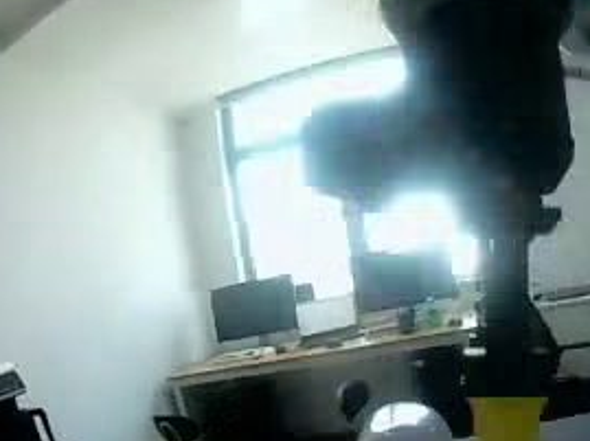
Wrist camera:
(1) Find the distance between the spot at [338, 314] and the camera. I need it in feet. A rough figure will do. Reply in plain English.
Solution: From the viewpoint of this photo, the spot at [338, 314] is 8 feet away.
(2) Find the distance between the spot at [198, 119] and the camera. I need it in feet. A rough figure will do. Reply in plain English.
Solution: From the viewpoint of this photo, the spot at [198, 119] is 10 feet away.
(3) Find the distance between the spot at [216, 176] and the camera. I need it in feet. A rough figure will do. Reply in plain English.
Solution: From the viewpoint of this photo, the spot at [216, 176] is 10 feet away.
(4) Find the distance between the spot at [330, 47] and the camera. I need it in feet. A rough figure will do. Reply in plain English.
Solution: From the viewpoint of this photo, the spot at [330, 47] is 9 feet away.
